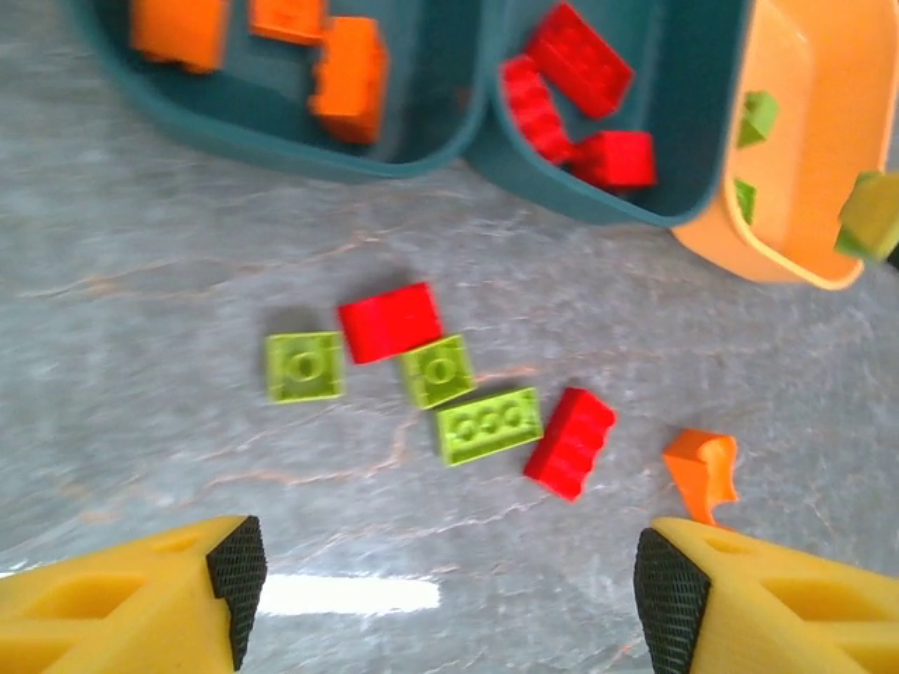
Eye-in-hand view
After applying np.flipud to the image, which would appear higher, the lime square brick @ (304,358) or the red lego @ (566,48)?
the lime square brick
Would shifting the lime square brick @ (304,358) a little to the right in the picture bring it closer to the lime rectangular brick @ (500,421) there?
yes
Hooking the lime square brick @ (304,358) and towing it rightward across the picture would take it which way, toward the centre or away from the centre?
toward the centre
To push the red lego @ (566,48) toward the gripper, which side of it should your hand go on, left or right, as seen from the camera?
right
